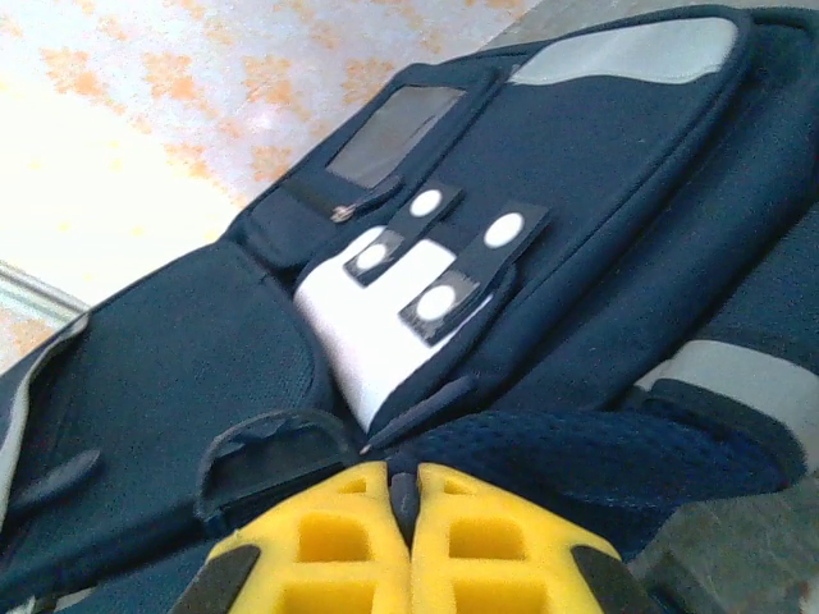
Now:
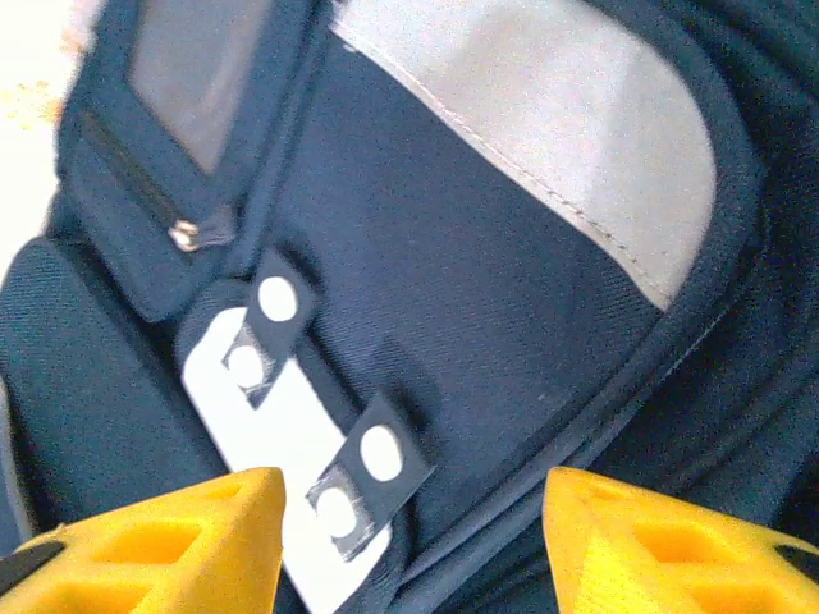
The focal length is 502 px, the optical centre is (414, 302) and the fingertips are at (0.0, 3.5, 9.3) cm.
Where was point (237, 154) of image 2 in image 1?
[409, 158]
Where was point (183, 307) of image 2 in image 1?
[322, 245]
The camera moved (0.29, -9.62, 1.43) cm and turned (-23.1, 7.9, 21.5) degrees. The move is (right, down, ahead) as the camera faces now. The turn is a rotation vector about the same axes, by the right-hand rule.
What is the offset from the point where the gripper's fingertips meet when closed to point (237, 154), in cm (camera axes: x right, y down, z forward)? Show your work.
Same point in image 1: (409, 158)
Lens distortion: small
Corrected for the turn = (409, 158) rotated by (23.1, -7.9, -21.5) degrees = (220, -76)
Shift in y = -76 - 154 = -230 px
Pixels from centre = -76 - 302 = -378 px
Depth = (focal length × move down - pixels from centre × move ahead) / shift = (502 × (-9.62) - (-378) × 1.43) / (-230) = (-4829.24 - (-540.54)) / (-230) = -4288.7 / (-230) = 18.6 cm
Right of the camera = (x - centre x) × depth / focal length = (237 - 414) × 18.6 / 502 = -6.6 cm
Down from the camera = (y - centre y) × depth / focal length = (154 - 302) × 18.6 / 502 = -5.5 cm
Offset = (right, down, depth) - fingertips = (-6.6, -5.5, 18.6) - (0.0, 3.5, 9.3) = (-6.6, -9.0, 9.3) cm
Between the fingers? no
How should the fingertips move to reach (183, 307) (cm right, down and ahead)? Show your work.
Same point in image 1: (322, 245)
Lens distortion: small
Corrected for the turn = (322, 245) rotated by (23.1, -7.9, -21.5) degrees = (173, 77)
Shift in y = 77 - 307 = -230 px
Pixels from centre = 77 - 302 = -225 px
Depth = (focal length × move down - pixels from centre × move ahead) / shift = (502 × (-9.62) - (-225) × 1.43) / (-230) = (-4829.24 - (-321.75)) / (-230) = -4507.49 / (-230) = 19.6 cm
Right of the camera = (x - centre x) × depth / focal length = (183 - 414) × 19.6 / 502 = -9.0 cm
Down from the camera = (y - centre y) × depth / focal length = (307 - 302) × 19.6 / 502 = 0.2 cm
Offset = (right, down, depth) - fingertips = (-9.0, 0.2, 19.6) - (0.0, 3.5, 9.3) = (-9.0, -3.3, 10.3) cm
Between the fingers? no
